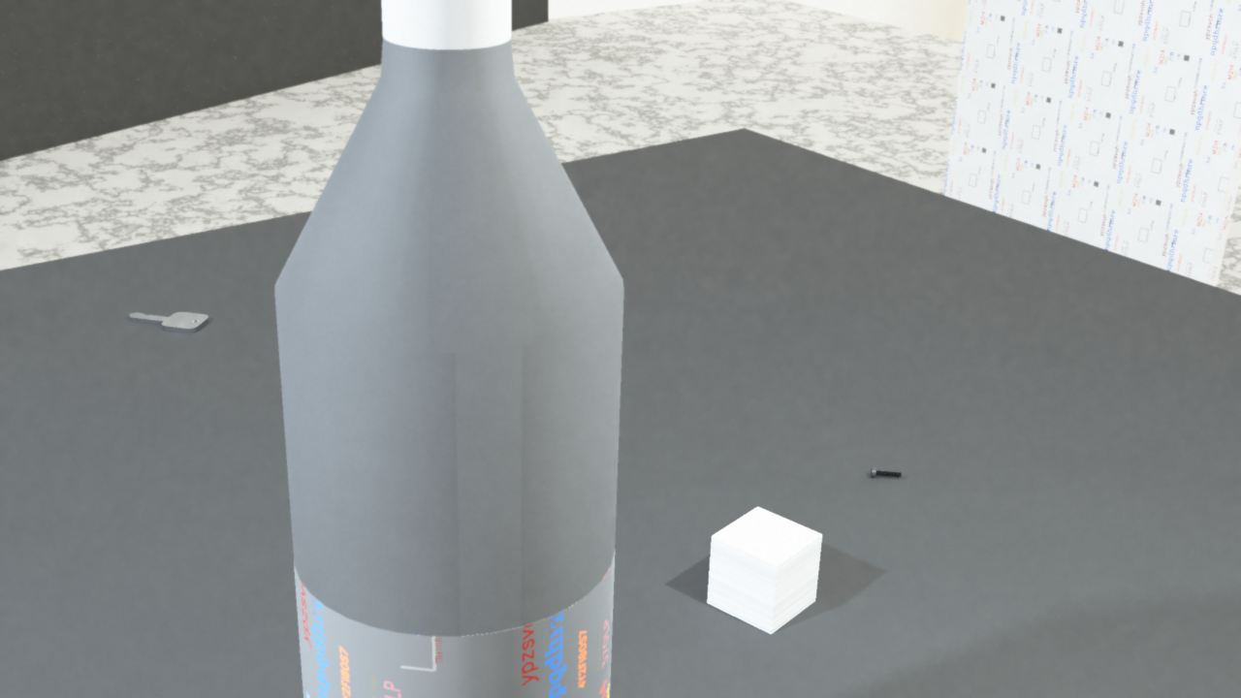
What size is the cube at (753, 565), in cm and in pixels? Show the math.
True size ≈ 5.3 cm
Opposite edges: (711, 547), (815, 592)
Size in the image = √((815 − 711)² + (592 − 547)²) = 113 px
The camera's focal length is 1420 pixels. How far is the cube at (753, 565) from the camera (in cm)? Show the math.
Depth = focal length × true size / size in the image = 1420 × 5.3 / 113 = 66.6 cm
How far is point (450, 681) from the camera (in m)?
0.36
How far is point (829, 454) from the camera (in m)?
0.78
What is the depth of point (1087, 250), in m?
1.10
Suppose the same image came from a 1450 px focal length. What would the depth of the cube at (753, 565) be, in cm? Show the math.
Depth = focal length × true size / size in the image = 1450 × 5.3 / 113 = 68.0 cm
